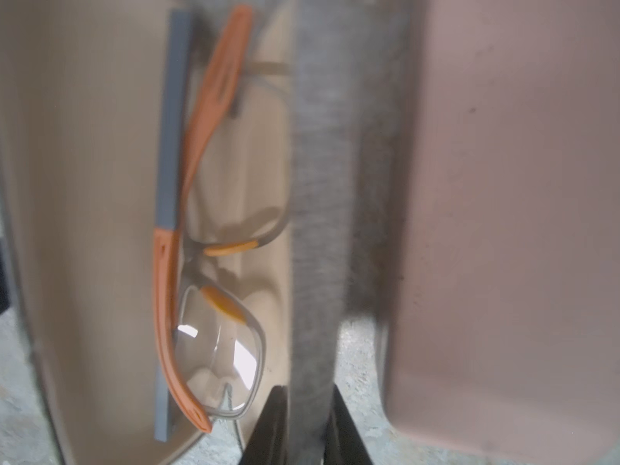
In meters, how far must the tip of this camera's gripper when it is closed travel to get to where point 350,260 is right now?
0.049

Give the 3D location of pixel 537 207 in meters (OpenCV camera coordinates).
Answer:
(0.059, -0.006, 0.069)

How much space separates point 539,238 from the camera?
71 mm

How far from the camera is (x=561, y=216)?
0.223 feet

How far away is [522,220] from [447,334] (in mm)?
37

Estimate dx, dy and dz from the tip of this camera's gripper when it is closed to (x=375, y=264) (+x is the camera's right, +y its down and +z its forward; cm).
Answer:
(2.8, -4.1, 1.4)

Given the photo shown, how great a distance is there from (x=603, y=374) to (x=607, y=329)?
1.5cm

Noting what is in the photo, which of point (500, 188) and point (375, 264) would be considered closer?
point (500, 188)

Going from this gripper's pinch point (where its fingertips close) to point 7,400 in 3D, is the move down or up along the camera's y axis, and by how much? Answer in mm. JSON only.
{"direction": "down", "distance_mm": 58}

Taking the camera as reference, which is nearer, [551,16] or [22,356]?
[551,16]

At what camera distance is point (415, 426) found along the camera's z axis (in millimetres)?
93

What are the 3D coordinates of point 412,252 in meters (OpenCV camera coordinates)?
(0.030, 0.006, 0.078)

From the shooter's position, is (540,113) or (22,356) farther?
(22,356)

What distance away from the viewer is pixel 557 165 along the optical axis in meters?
0.066

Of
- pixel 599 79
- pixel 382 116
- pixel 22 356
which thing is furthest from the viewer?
pixel 22 356

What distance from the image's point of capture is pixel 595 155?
63mm

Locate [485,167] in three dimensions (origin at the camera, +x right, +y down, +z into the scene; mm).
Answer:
(46, -16, 69)

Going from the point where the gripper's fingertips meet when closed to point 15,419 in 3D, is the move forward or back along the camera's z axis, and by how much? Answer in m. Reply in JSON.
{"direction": "forward", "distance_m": 0.089}

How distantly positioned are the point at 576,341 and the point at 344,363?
0.083 metres

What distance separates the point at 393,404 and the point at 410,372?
0.014 metres

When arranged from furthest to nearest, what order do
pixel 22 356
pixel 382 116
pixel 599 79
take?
pixel 22 356 > pixel 382 116 > pixel 599 79

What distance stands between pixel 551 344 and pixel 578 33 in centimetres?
7.4

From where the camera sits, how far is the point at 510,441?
0.286 ft

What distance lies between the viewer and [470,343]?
81 mm

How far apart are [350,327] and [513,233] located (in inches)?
2.83

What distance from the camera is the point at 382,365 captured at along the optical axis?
0.093 m

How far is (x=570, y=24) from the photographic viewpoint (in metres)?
0.059
